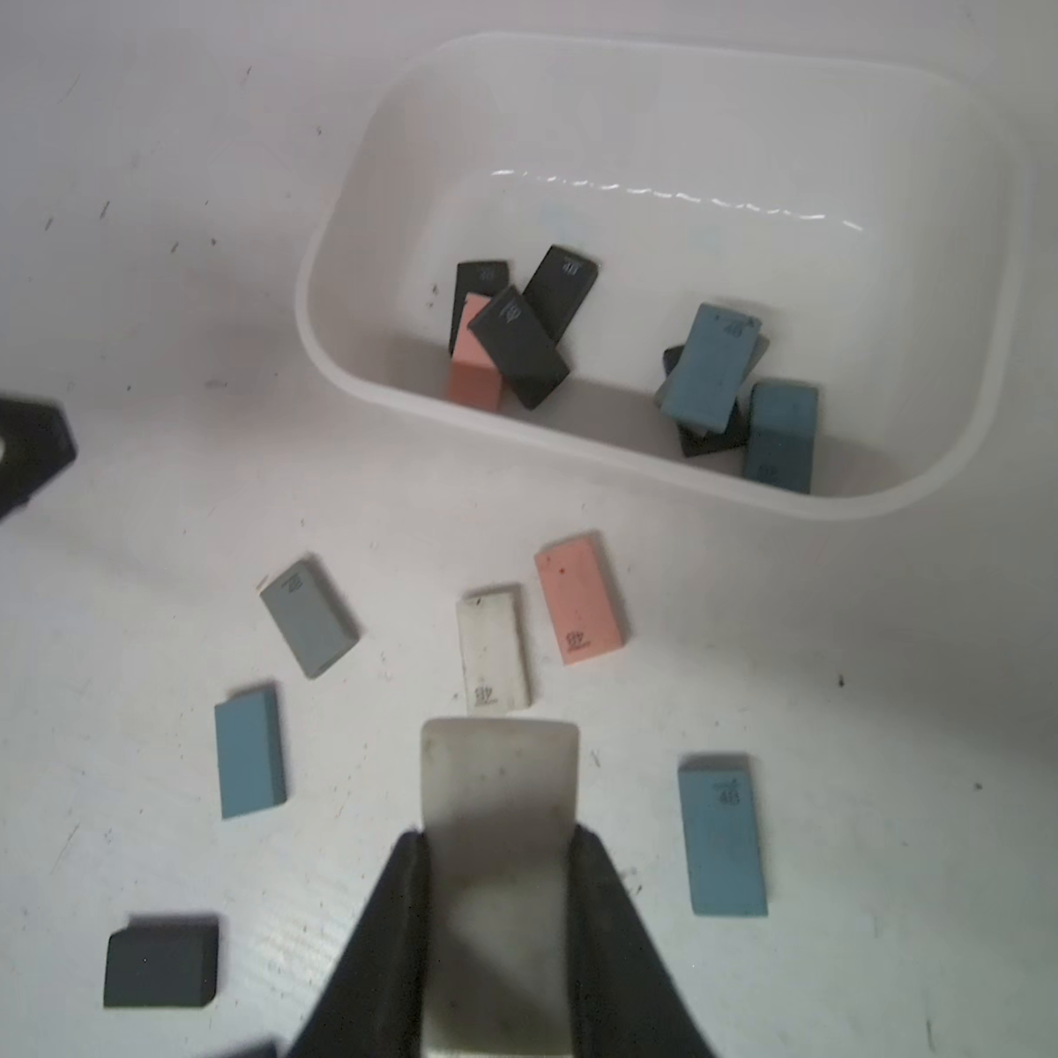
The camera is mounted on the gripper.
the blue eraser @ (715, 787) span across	2.5 centimetres
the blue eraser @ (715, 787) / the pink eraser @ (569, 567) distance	9.3 centimetres
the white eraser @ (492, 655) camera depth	24.2 centimetres
